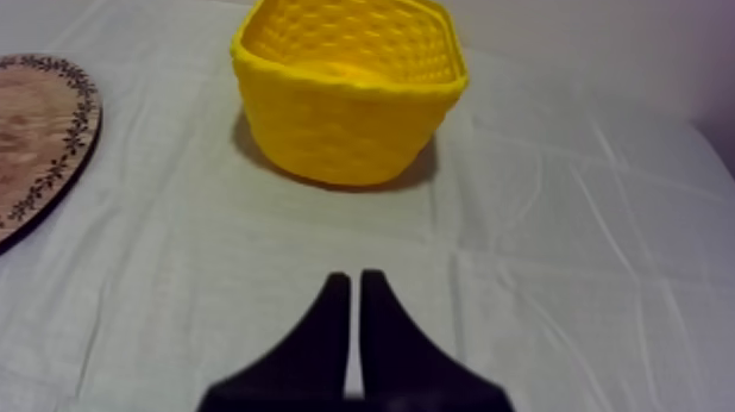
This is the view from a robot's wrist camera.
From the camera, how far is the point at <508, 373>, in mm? Roughly 294mm from the viewpoint.
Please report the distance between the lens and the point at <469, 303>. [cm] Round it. Its depth is about 33cm.
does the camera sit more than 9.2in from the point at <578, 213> yes
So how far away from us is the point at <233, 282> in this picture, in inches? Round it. 12in.
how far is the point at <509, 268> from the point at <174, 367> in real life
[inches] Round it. They're about 10in apart.
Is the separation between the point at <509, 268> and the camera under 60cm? yes
